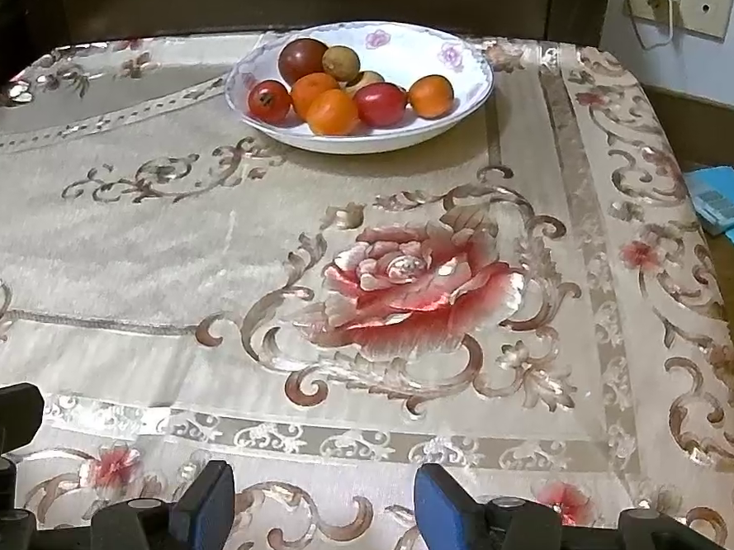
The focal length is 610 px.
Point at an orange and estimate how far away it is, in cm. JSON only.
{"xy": [331, 116], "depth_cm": 35.4}
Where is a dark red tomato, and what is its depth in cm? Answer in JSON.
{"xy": [267, 101], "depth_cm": 36.6}
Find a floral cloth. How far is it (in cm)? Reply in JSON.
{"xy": [496, 299], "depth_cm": 28.4}
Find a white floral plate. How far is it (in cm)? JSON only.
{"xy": [400, 53], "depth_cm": 43.2}
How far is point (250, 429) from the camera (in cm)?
24.9
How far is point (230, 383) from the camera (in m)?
0.266
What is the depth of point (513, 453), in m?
0.229
